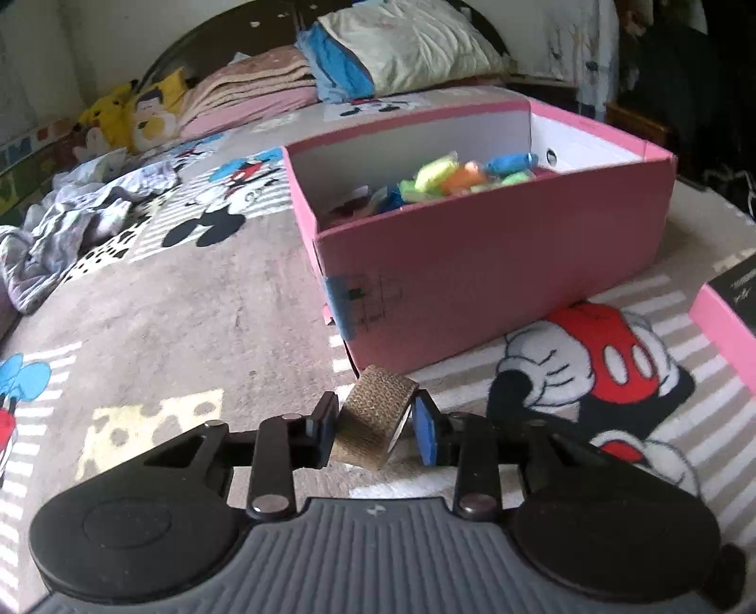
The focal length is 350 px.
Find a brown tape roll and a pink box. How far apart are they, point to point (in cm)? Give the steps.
Brown tape roll: at (373, 417), depth ≈ 13.4 cm
Pink box: at (496, 264), depth ≈ 18.0 cm
Offset across the image ≈ 9.4 cm
Depth offset = 18.0 - 13.4 = 4.6 cm
Total distance = √(offset across the image² + depth offset²) = √(9.4² + 4.6²) = 10.5 cm
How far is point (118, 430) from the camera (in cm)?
20.8
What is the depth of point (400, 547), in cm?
5.0
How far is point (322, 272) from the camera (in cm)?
15.7
